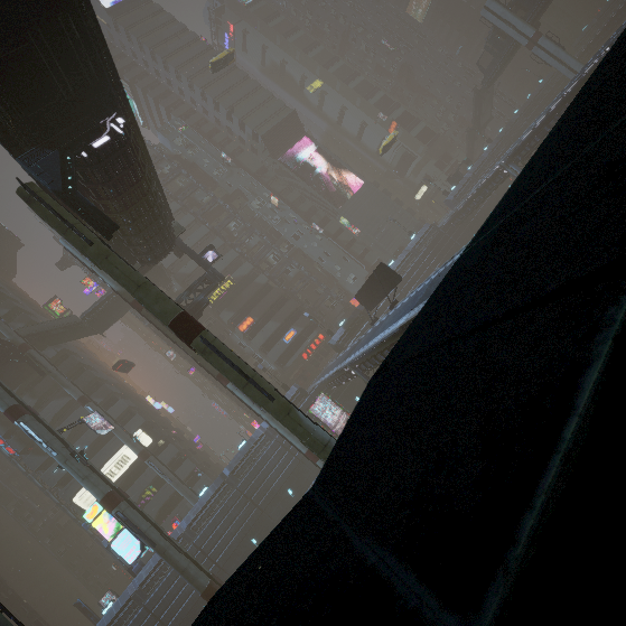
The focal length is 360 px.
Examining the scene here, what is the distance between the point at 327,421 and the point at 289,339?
1540 centimetres

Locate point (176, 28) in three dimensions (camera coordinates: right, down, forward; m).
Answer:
(-24.98, -52.31, 65.34)

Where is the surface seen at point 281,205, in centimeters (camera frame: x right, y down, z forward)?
(-542, -1901, 6273)

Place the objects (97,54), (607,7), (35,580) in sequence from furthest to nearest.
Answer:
1. (35,580)
2. (607,7)
3. (97,54)

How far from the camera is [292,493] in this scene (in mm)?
38239

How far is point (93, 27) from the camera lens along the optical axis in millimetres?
14758

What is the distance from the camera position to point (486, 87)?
57463 millimetres

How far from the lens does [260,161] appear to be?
6649 centimetres

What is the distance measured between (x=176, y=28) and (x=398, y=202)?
51775 millimetres

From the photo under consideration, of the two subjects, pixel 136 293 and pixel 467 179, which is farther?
pixel 467 179

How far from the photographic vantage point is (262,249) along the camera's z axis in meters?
57.6

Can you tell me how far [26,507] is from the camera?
66752 mm

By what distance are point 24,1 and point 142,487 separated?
48.6 m

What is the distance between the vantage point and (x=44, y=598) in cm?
7602

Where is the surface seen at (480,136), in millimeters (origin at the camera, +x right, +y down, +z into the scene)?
(32382, -34145, 67024)

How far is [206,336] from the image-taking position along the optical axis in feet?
44.0

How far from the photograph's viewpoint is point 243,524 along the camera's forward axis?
3665 cm

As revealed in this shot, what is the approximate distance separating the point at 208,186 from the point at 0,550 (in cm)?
8831

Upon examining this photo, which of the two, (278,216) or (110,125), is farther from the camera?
(278,216)

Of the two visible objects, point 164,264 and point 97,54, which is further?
point 164,264

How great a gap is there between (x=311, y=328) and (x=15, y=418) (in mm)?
35498

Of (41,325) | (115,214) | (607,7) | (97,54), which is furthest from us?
(607,7)

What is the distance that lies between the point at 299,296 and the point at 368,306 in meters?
26.7
